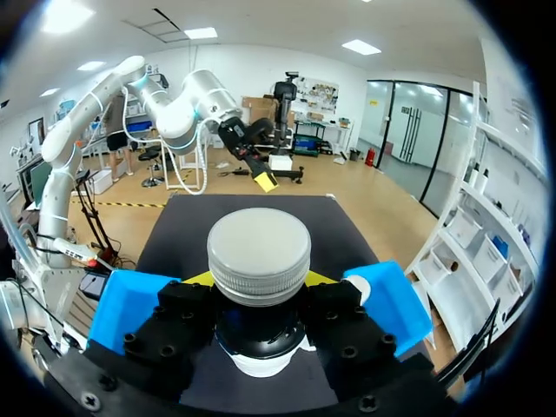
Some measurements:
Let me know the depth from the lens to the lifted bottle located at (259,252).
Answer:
approximately 0.07 m
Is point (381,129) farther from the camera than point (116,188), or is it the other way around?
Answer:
point (381,129)
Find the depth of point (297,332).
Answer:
approximately 0.09 m
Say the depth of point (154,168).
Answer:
approximately 2.54 m
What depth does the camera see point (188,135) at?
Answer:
approximately 0.41 m
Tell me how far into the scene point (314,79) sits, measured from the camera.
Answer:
approximately 3.60 m
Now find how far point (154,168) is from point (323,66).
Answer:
approximately 4.32 m
